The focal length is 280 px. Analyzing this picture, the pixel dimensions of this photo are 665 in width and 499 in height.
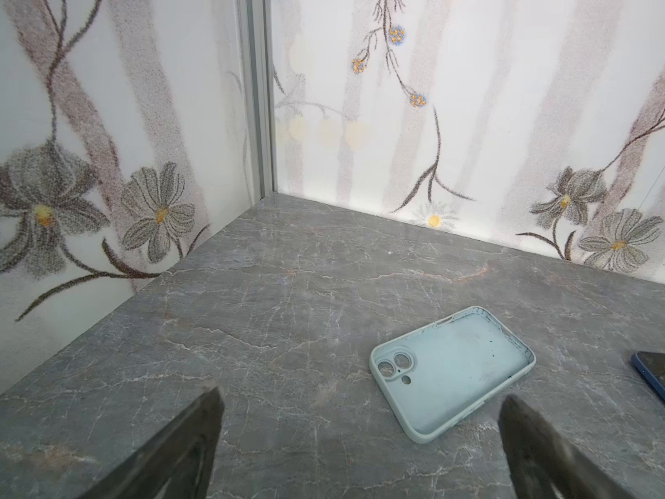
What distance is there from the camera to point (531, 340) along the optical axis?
0.27 m

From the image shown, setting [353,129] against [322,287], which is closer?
[322,287]

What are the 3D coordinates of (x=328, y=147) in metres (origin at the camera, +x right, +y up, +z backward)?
(-0.003, 0.164, -0.482)

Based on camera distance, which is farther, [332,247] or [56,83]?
[332,247]

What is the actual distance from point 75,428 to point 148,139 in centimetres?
25.5

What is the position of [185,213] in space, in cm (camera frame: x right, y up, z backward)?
(-19.4, 4.6, -39.7)

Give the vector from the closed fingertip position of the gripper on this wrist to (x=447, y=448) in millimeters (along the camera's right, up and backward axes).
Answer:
(73, -82, -97)

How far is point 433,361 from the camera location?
0.24 metres

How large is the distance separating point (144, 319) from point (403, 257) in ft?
0.96

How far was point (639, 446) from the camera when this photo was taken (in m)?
0.19

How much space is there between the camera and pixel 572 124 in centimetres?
35.6

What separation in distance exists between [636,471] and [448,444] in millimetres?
135

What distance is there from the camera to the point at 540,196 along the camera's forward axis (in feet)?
1.34

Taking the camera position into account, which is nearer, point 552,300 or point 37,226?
point 37,226

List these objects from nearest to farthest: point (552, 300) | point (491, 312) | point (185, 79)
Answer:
point (491, 312)
point (552, 300)
point (185, 79)

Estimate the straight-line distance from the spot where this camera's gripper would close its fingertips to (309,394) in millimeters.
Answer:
140

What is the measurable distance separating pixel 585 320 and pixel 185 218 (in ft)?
1.68

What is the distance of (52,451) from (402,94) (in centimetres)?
48.6

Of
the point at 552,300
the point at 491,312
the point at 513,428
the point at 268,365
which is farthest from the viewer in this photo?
the point at 552,300

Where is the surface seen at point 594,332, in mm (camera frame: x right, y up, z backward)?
(290, -86, -280)

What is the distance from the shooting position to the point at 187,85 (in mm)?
352

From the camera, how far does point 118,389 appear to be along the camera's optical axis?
222 mm

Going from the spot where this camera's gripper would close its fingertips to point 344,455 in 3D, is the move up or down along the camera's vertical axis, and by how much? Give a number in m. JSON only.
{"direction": "down", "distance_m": 0.079}

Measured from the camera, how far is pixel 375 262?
1.185 ft

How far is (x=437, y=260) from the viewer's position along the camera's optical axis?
0.37 meters

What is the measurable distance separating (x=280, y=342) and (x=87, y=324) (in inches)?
8.08

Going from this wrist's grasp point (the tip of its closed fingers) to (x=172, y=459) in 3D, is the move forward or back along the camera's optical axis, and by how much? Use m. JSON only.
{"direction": "back", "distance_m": 0.018}
